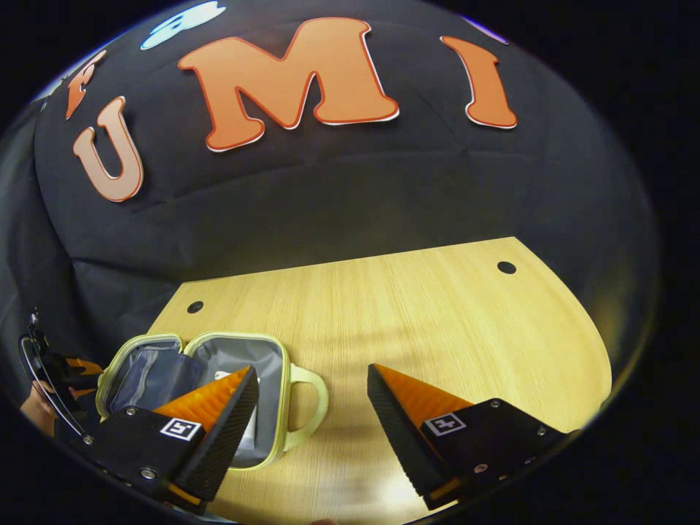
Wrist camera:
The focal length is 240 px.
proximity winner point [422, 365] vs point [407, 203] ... Point [422, 365].
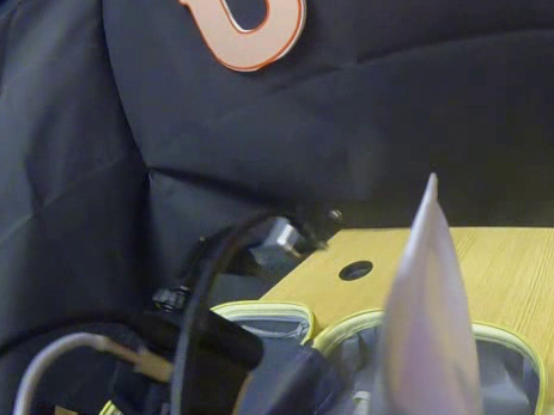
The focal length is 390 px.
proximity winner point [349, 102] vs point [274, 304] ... Point [274, 304].
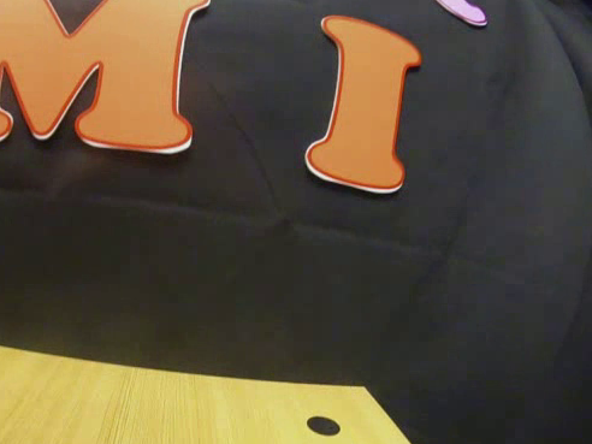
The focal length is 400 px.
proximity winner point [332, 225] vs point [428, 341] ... Point [332, 225].
